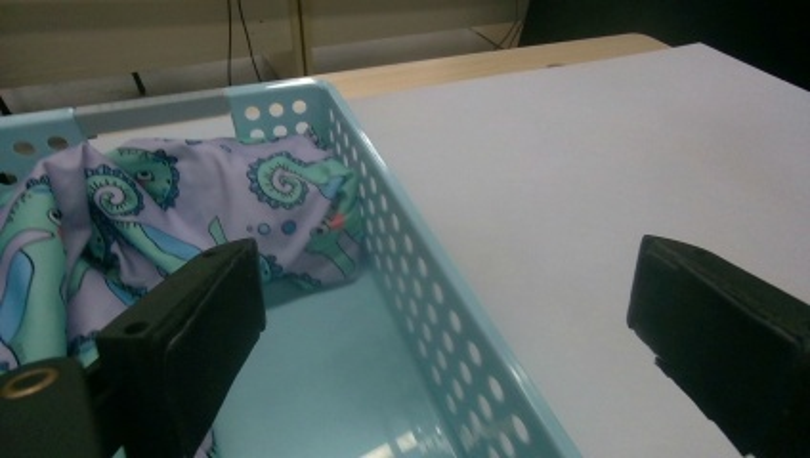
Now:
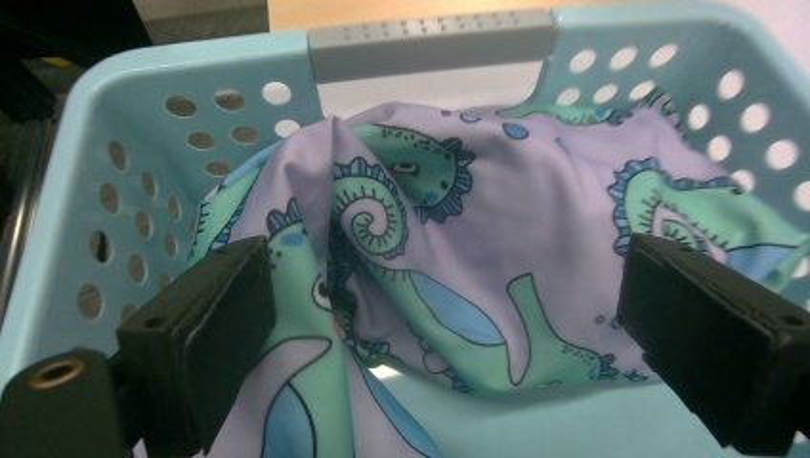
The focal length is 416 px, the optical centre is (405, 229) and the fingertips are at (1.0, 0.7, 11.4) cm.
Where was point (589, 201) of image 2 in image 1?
[233, 169]
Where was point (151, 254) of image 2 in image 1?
out of view
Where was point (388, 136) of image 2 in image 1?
[123, 153]
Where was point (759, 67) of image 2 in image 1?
[332, 104]
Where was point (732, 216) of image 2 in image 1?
[324, 171]
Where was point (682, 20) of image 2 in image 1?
[296, 87]
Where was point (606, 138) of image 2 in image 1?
[266, 147]
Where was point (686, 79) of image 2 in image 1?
[320, 119]
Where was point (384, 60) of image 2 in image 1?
[126, 120]
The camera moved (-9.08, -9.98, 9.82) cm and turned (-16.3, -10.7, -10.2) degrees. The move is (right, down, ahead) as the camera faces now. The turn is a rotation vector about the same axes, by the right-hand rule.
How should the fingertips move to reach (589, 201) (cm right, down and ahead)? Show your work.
In image 1: (233, 169)
Lens distortion: small
Without the rotation = (233, 169) rotated by (16.3, 10.7, 10.2) degrees = (331, 22)
Shift in x = 331 - 589 = -258 px
Pixels from centre = 331 - 405 = -74 px
Depth = (focal length * move right - pixels from centre * move ahead) / shift = (416 * (-9.08) - (-74) * 9.82) / (-258) = (-3777.28 - (-726.68)) / (-258) = -3050.6 / (-258) = 11.8 cm
Right of the camera = (x - centre x) * depth / focal length = (589 - 405) * 11.8 / 416 = 5.2 cm
Down from the camera = (y - centre y) * depth / focal length = (201 - 229) * 11.8 / 416 = -0.8 cm
From the fingertips = (right, down, depth) - fingertips = (5.2, -0.8, 11.8) - (1.0, 0.7, 11.4) = (4.2, -1.5, 0.4) cm
Is that point where the fingertips would close? maybe
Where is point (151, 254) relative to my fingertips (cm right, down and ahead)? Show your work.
In image 1: out of view, so can't triangulate
Depth by eye ~ 13.2 cm
Right of the camera = (x - centre x) * depth / focal length = (151 - 405) * 13.2 / 416 = -8.1 cm
Down from the camera = (y - centre y) * depth / focal length = (254 - 229) * 13.2 / 416 = 0.8 cm
From the fingertips = (right, down, depth) - fingertips = (-8.1, 0.8, 13.2) - (1.0, 0.7, 11.4) = (-9.1, 0.1, 1.8) cm
Is that point where the fingertips would close? no
